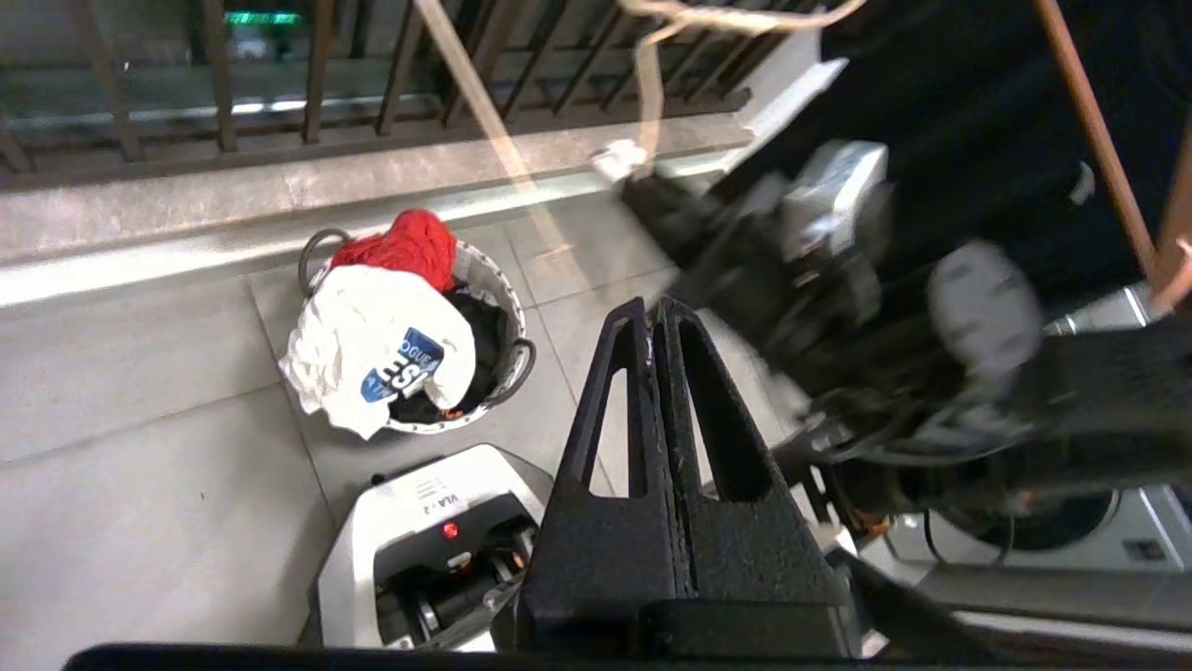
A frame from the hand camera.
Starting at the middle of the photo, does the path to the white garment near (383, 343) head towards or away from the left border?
towards
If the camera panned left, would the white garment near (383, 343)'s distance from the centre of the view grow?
no
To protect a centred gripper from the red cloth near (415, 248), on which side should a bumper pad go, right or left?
left
